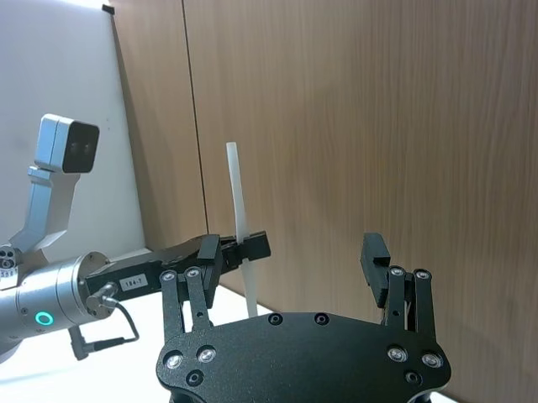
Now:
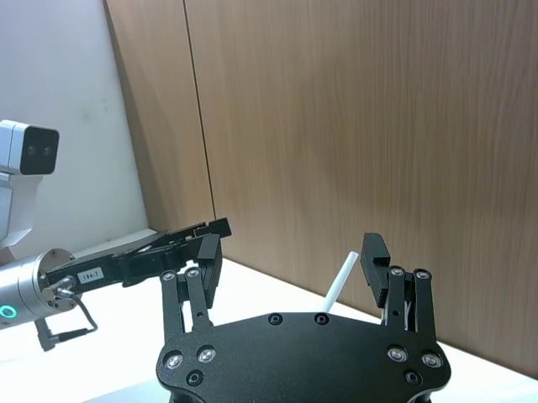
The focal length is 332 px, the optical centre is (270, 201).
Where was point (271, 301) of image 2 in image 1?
hidden
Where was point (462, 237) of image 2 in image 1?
[453, 278]
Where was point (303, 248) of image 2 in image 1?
[293, 279]
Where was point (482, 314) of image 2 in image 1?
[474, 362]
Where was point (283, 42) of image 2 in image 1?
[277, 72]
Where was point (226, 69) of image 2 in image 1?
[223, 95]
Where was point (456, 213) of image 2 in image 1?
[447, 253]
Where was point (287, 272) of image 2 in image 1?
[278, 302]
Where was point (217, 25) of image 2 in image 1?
[215, 53]
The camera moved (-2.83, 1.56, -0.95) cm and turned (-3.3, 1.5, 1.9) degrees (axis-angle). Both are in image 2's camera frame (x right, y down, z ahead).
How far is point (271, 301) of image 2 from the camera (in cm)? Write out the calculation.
Match in image 1: hidden, so can't triangulate
Estimated depth ~ 57.8 cm
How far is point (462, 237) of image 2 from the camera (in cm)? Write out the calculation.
Match in image 1: (453, 278)
Lens distortion: small
With the camera's turn undone = (453, 278) rotated by (3.3, -1.5, -1.9) degrees = (442, 251)
Shift in x = 442 - 462 = -20 px
Pixels from centre = 442 - 270 = 172 px
Depth = (focal length * move right - pixels from centre * move ahead) / shift = (332 * (-2.83) - 172 * (-0.95)) / (-20) = (-939.56 - (-163.4)) / (-20) = -776.16 / (-20) = 38.8 cm
